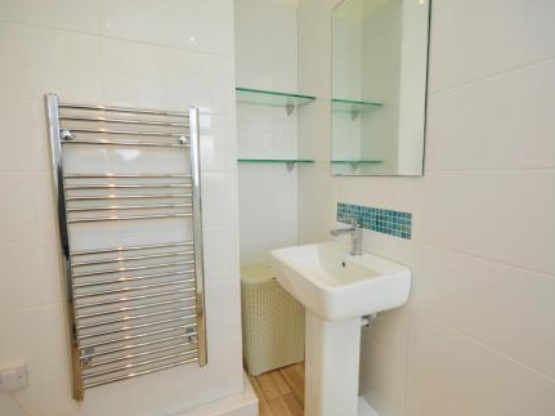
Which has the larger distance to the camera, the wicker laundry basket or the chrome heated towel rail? wicker laundry basket
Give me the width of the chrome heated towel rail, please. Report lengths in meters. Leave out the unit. 0.53
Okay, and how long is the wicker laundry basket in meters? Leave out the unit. 0.54
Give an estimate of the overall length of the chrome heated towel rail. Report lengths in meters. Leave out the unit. 1.02
